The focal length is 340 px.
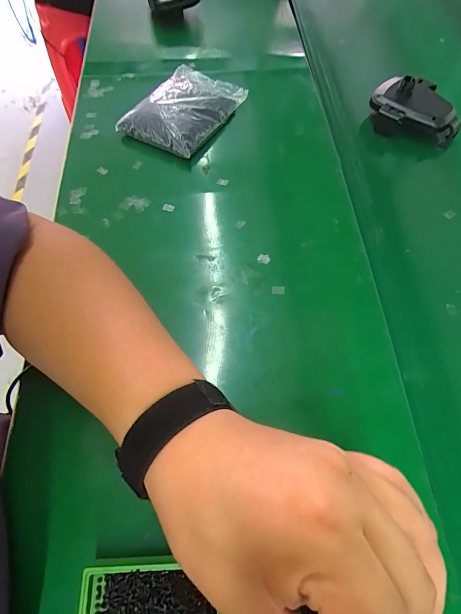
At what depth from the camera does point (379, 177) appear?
0.42 metres

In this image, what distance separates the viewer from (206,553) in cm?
14.1

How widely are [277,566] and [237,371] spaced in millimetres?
194

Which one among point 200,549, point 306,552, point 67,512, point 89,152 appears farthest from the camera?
point 89,152

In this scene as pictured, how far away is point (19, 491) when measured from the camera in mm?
303

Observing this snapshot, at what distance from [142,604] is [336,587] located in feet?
0.56

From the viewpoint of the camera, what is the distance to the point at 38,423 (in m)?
0.31

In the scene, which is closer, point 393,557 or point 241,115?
point 393,557

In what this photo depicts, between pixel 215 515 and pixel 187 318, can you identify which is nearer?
pixel 215 515

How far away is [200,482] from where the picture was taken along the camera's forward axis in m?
0.15

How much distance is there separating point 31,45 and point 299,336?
1.23m

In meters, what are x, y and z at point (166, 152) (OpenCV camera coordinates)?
(-0.081, -0.193, 0.430)

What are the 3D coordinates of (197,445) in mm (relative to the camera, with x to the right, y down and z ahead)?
(-16, 66, 163)

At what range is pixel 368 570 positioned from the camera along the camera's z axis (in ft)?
0.39

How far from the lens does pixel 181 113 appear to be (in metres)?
0.42

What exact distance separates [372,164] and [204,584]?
462mm

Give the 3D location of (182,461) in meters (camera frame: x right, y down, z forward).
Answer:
(-0.022, 0.072, 0.159)

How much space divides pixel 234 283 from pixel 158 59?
0.43m

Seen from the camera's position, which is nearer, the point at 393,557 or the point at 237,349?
the point at 393,557

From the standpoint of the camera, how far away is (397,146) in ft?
1.49

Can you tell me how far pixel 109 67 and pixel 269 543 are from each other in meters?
0.60

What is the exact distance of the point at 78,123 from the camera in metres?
0.43

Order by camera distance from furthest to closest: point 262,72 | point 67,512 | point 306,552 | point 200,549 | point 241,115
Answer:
point 262,72 → point 241,115 → point 67,512 → point 200,549 → point 306,552
